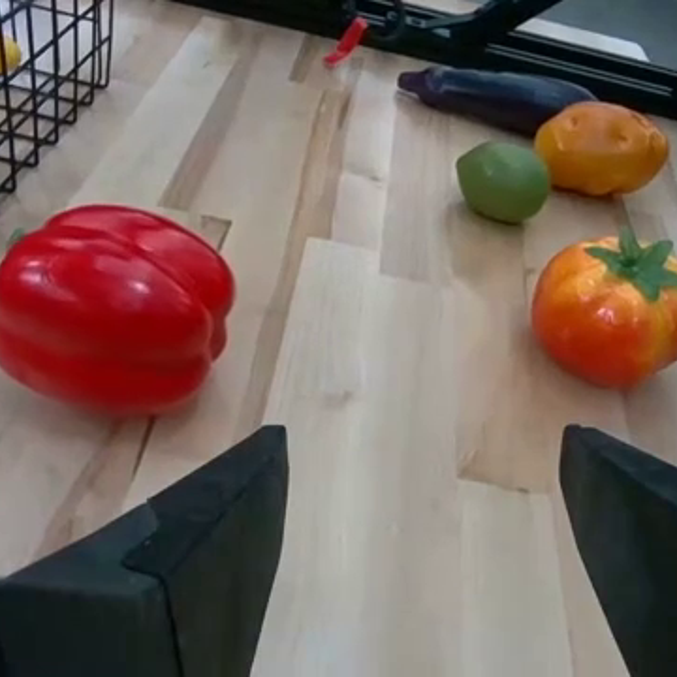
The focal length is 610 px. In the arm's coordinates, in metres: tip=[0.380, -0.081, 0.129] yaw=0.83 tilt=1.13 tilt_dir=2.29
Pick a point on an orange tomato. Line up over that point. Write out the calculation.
Orange tomato: pixel (615, 311)
Spot straight below the gripper: (313, 673)
Gap right in the picture ~ 0.122 m
Gap up in the picture ~ 0.145 m
Picture right, in the arm's axes = (cos(yaw), sin(yaw)) = (cos(0.83), sin(0.83)) = (0.675, 0.738)
Picture up, in the arm's axes = (-sin(yaw), cos(yaw)) = (-0.738, 0.675)
Move = gap right * picture right + gap up * picture up = 0.122 * (0.675, 0.738) + 0.145 * (-0.738, 0.675) = (-0.025, 0.188) m
Target = tip + move = (0.380, -0.081) + (-0.025, 0.188) = (0.355, 0.107) m
Distance to move = sqrt((-0.025)**2 + 0.188**2) = 0.190 m
Lined up already (within 0.02 m)? 0.190 >= 0.02, so no
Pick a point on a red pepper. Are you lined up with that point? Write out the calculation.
Red pepper: pixel (110, 283)
Spot straight below the gripper: (313, 673)
Gap right in the picture ~ -0.090 m
Gap up in the picture ~ 0.100 m
Picture right, in the arm's axes = (cos(yaw), sin(yaw)) = (cos(0.83), sin(0.83)) = (0.675, 0.738)
Picture up, in the arm's axes = (-sin(yaw), cos(yaw)) = (-0.738, 0.675)
Move = gap right * picture right + gap up * picture up = -0.090 * (0.675, 0.738) + 0.100 * (-0.738, 0.675) = (-0.135, 0.001) m
Target = tip + move = (0.380, -0.081) + (-0.135, 0.001) = (0.245, -0.080) m
Distance to move = sqrt((-0.135)**2 + 0.001**2) = 0.135 m
Lined up (within 0.02 m)? 0.135 >= 0.02, so no
